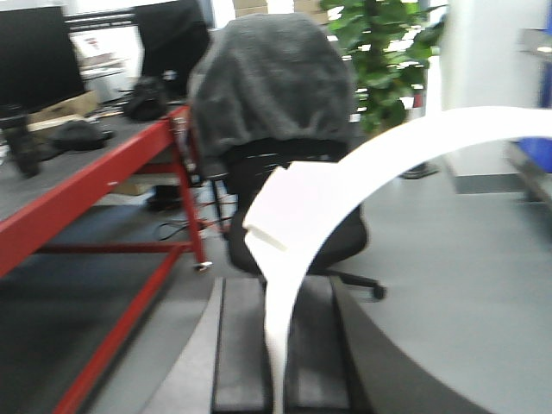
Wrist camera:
Which is closer to the camera if you compare the spot at pixel column 497, row 284 and the wider socket at column 289, row 211?
wider socket at column 289, row 211
What distance is the spot at pixel column 400, row 252 from the camera at? (in m) Roughly is fine.
1.9
Please identify which of the spot at pixel column 516, row 42 and the spot at pixel column 316, row 83 is nearest the camera.
spot at pixel column 316, row 83
how far away is the spot at pixel column 58, row 200 from the wider socket at column 289, row 211
(in m) Roughly is fine.
1.2
Tell me how far into the scene the spot at pixel column 493, row 191 sits, measured from the camera. (in m) Roughly is fine.
2.2
